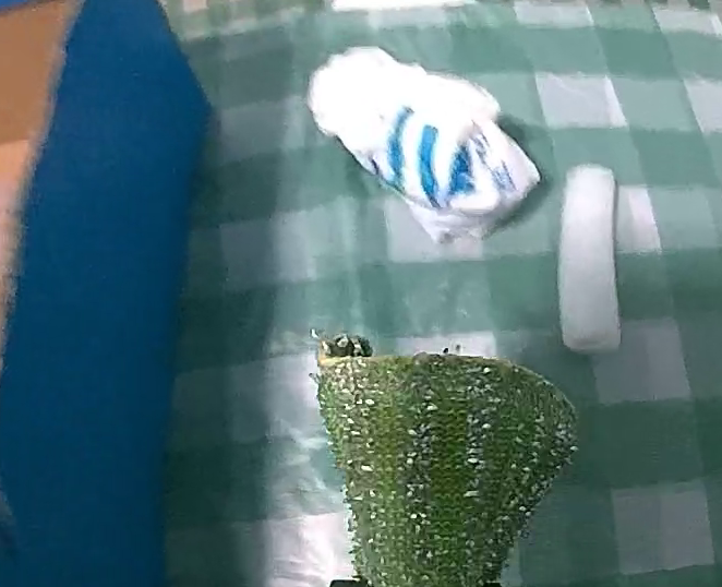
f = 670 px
Input: Less than 10 centimetres between the lens and the spot at [271, 367]? Answer yes or no.
Output: No
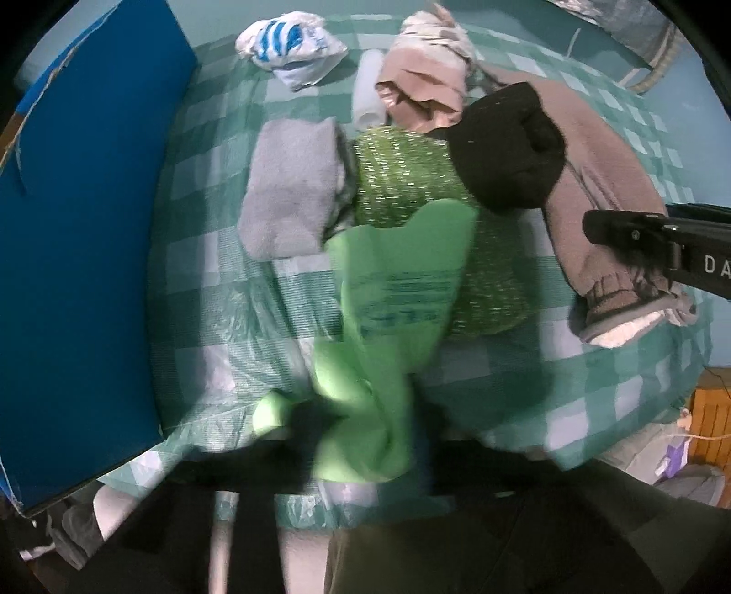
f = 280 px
Input: Less than 20 centimetres between the lens and the spot at [398, 433]? Answer yes or no.
Output: Yes
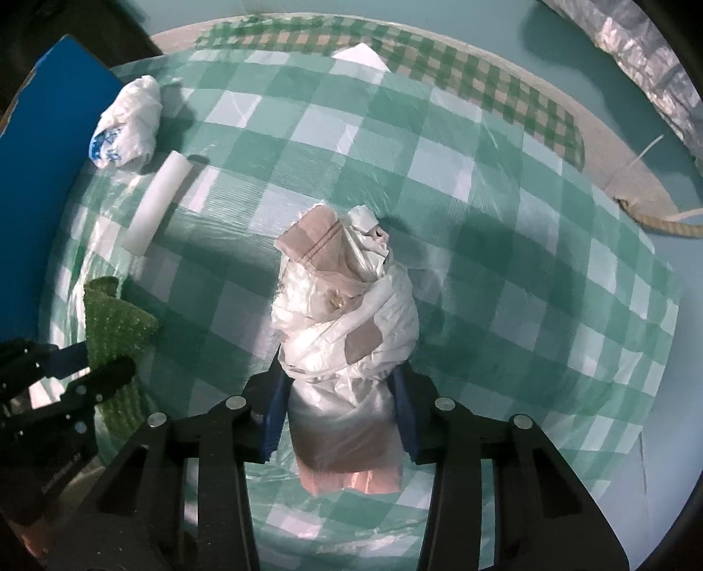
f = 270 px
Input: Less than 8 centimetres between the lens and the spot at [119, 205]? Answer yes or no.
Output: No
